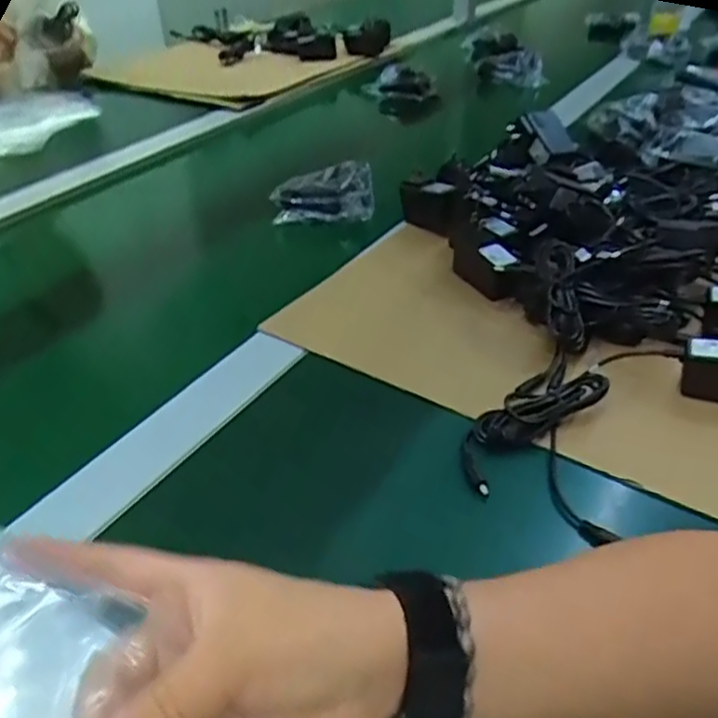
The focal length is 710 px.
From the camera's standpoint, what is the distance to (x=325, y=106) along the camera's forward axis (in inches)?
54.91

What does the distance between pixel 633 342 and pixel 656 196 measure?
0.717 ft

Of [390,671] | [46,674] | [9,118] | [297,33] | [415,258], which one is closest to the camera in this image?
[390,671]

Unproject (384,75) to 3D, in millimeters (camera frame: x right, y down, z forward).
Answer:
(44, -484, 1209)

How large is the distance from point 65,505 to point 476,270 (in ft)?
1.55

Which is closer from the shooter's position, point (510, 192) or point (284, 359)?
point (284, 359)

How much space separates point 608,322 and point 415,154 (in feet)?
2.56

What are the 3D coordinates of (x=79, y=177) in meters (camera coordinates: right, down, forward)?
(-0.518, -0.337, 1.312)

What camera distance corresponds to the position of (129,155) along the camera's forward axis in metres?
1.25

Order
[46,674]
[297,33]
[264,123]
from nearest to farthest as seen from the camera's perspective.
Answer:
[46,674] → [297,33] → [264,123]

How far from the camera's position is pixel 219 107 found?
1140 millimetres

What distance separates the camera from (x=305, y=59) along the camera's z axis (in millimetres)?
1379

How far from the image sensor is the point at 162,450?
2.350 ft

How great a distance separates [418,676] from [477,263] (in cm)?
42.8

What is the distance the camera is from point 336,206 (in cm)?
80.8

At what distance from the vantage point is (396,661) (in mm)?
257

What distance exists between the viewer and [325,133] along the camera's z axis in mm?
1458

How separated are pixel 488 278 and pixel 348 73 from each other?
78.7 centimetres

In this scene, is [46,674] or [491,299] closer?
[46,674]

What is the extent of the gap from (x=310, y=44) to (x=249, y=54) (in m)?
0.12

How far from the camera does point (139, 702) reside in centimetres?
22.3

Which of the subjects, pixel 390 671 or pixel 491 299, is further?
pixel 491 299

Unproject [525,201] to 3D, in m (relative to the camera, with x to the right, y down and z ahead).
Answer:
(0.164, -0.156, 0.700)
